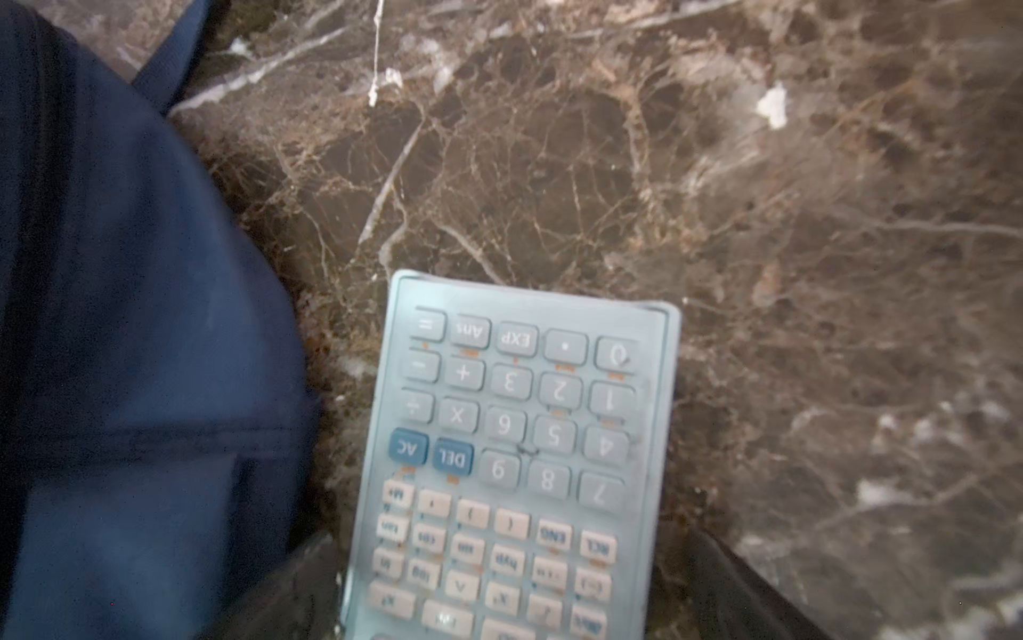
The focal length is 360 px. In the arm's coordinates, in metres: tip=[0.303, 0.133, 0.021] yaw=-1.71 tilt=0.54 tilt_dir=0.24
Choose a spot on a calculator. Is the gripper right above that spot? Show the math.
Calculator: at (509, 494)
Where the gripper would land: (503, 525)
Error right in the image ≈ 0.001 m
Error up in the image ≈ 0.007 m
Image right, in the arm's axes = (cos(yaw), sin(yaw)) = (cos(-1.71), sin(-1.71)) = (-0.139, -0.990)
Image up, in the arm's axes = (-sin(yaw), cos(yaw)) = (0.990, -0.139)
Move = error right × image right + error up × image up = 0.001 × (-0.139, -0.990) + 0.007 × (0.990, -0.139) = (0.007, -0.002) m
Target = tip + move = (0.303, 0.133) + (0.007, -0.002) = (0.310, 0.131) m
Length of the move = √(0.007² + (-0.002)²) = 0.007 m
Lined up (within 0.02 m)? 0.007 < 0.02, so yes
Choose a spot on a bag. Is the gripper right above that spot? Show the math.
Bag: at (157, 403)
Where the gripper would land: (503, 525)
Error right in the image ≈ -0.094 m
Error up in the image ≈ 0.029 m
Image right, in the arm's axes = (cos(yaw), sin(yaw)) = (cos(-1.71), sin(-1.71)) = (-0.139, -0.990)
Image up, in the arm's axes = (-sin(yaw), cos(yaw)) = (0.990, -0.139)
Move = error right × image right + error up × image up = -0.094 × (-0.139, -0.990) + 0.029 × (0.990, -0.139) = (0.042, 0.089) m
Target = tip + move = (0.303, 0.133) + (0.042, 0.089) = (0.345, 0.222) m
Length of the move = √(0.042² + 0.089²) = 0.098 m
Lined up (within 0.02 m)? 0.098 ≥ 0.02, so no
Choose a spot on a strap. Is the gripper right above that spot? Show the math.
Strap: at (161, 78)
Where the gripper would land: (503, 525)
Error right in the image ≈ -0.147 m
Error up in the image ≈ 0.145 m
Image right, in the arm's axes = (cos(yaw), sin(yaw)) = (cos(-1.71), sin(-1.71)) = (-0.139, -0.990)
Image up, in the arm's axes = (-sin(yaw), cos(yaw)) = (0.990, -0.139)
Move = error right × image right + error up × image up = -0.147 × (-0.139, -0.990) + 0.145 × (0.990, -0.139) = (0.164, 0.125) m
Target = tip + move = (0.303, 0.133) + (0.164, 0.125) = (0.467, 0.258) m
Length of the move = √(0.164² + 0.125²) = 0.206 m
Lined up (within 0.02 m)? 0.206 ≥ 0.02, so no
